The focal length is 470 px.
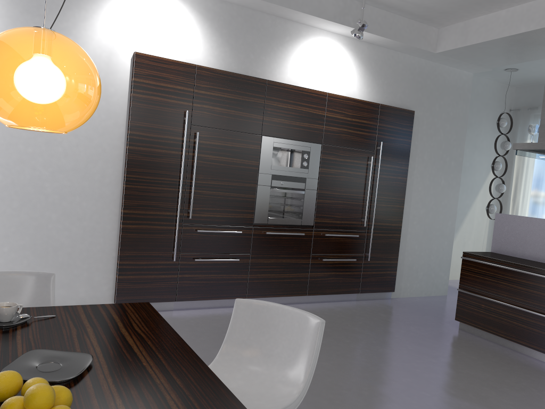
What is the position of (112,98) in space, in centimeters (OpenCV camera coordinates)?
(-149, -99, 439)

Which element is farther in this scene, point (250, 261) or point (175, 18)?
point (250, 261)

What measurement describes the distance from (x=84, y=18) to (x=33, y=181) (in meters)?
1.52

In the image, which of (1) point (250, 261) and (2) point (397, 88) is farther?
(2) point (397, 88)

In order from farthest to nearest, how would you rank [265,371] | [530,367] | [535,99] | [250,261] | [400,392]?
[535,99] → [250,261] → [530,367] → [400,392] → [265,371]

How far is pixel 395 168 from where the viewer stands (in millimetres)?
6084

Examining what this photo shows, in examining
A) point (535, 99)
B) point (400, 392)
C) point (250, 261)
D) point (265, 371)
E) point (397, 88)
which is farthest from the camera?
point (535, 99)

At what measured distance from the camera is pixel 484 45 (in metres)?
5.43

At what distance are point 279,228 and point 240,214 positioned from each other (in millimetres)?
510

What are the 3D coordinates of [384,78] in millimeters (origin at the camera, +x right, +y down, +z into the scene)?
(1409, -1583, 5934)

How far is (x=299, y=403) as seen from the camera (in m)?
2.12

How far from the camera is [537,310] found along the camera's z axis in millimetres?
4403

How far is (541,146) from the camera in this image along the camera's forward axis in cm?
500

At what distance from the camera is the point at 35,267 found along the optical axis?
422 centimetres

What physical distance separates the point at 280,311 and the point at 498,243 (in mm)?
3832

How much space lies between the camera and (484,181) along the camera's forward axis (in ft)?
27.4

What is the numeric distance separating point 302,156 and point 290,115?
49 cm

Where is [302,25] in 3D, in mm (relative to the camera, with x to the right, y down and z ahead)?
(337, -2003, 5296)

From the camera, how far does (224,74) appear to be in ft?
15.9

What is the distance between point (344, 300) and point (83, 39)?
162 inches

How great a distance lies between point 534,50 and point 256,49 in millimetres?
3213

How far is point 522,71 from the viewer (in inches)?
292

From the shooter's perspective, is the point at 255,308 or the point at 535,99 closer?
the point at 255,308
